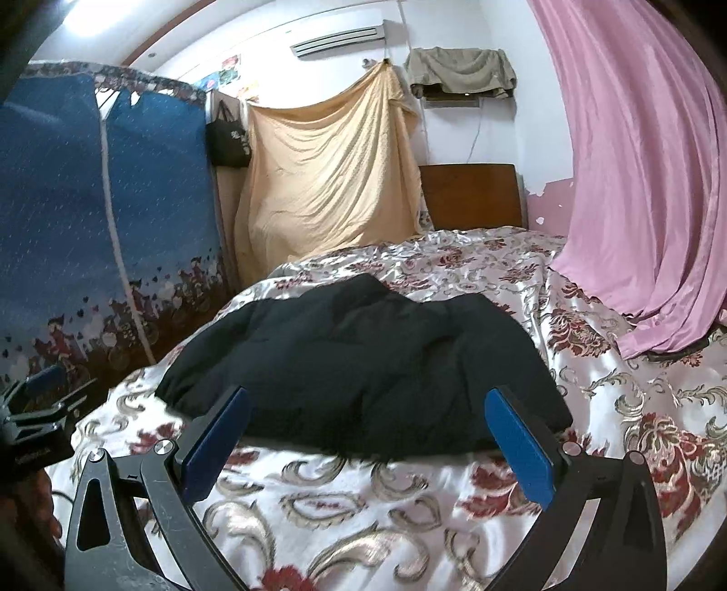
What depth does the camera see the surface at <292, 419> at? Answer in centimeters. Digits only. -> 27.1
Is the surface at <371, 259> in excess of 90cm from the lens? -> yes
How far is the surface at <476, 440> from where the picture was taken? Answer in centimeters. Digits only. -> 23.4
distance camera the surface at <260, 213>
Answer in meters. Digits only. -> 1.526
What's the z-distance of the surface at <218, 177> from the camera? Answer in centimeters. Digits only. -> 141.0
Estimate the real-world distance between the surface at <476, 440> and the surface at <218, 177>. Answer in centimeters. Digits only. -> 179.8
